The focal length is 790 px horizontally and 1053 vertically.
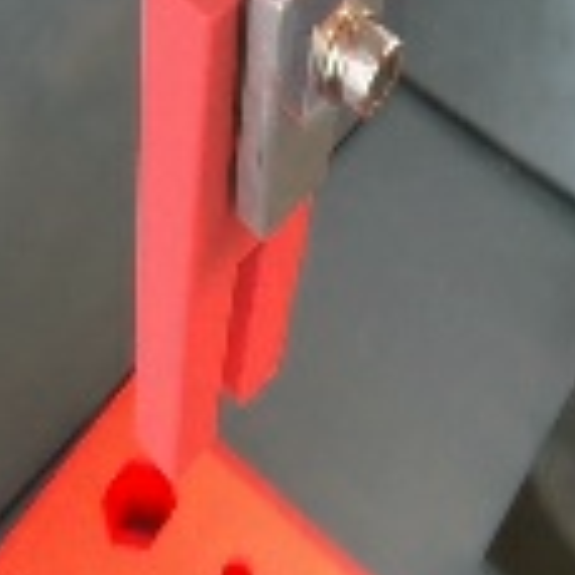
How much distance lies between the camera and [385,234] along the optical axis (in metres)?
0.568

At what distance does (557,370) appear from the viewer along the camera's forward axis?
528 millimetres

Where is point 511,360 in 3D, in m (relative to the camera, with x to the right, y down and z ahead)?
(0.141, 0.035, 0.527)

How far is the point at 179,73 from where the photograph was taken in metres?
0.124

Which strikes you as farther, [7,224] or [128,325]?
[128,325]

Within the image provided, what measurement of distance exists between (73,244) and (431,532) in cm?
24.1

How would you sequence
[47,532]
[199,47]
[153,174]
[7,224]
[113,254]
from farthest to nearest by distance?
[113,254] > [7,224] > [47,532] > [153,174] > [199,47]

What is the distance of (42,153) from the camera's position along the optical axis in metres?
0.442

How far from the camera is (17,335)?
43.3 cm

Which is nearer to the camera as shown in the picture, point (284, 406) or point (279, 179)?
point (279, 179)

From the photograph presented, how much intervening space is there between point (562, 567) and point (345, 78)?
1.151ft

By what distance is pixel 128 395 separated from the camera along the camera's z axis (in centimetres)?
42.1

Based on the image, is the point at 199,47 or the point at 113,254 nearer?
the point at 199,47

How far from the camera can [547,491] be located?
0.405 m

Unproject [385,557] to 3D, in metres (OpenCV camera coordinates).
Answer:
(0.054, 0.113, 0.451)

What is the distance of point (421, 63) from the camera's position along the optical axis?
2.080 ft

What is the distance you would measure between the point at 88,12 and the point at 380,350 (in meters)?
0.242

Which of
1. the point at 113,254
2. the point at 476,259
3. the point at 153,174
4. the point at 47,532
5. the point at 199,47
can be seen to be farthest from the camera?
the point at 476,259

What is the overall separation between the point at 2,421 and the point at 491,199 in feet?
1.193

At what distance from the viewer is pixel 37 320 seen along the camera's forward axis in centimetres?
44.1

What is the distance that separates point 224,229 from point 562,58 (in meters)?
0.507

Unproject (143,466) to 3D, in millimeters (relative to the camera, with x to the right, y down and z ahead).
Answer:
(-75, 70, 404)

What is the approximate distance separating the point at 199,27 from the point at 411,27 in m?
0.545
